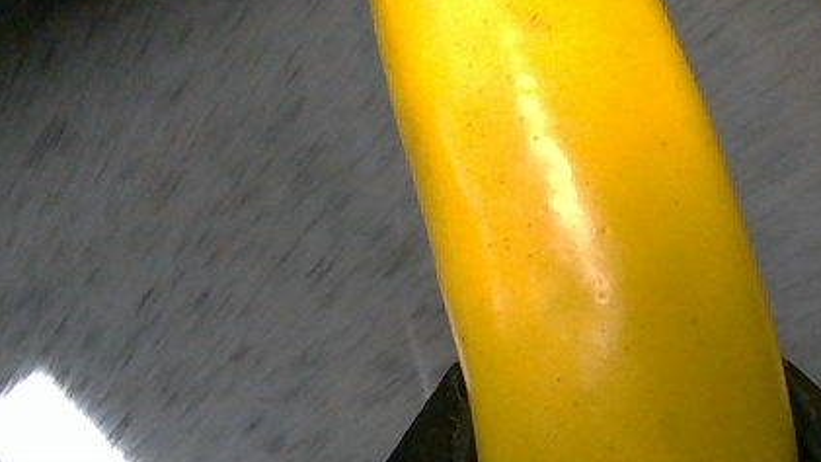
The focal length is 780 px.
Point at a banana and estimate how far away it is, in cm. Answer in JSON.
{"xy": [599, 283], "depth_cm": 7.5}
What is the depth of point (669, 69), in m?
0.086
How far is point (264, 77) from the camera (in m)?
0.179
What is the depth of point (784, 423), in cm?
8.0
